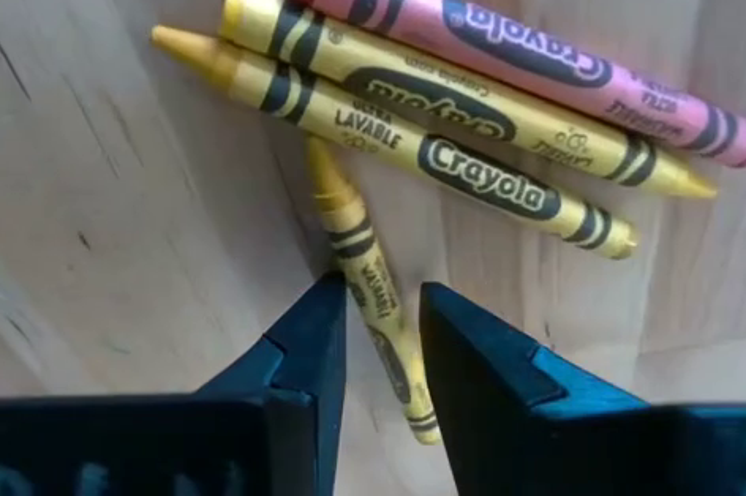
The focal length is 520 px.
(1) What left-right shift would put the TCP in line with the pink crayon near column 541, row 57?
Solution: right: 2.0 cm
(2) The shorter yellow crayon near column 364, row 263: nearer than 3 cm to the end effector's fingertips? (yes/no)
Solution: yes
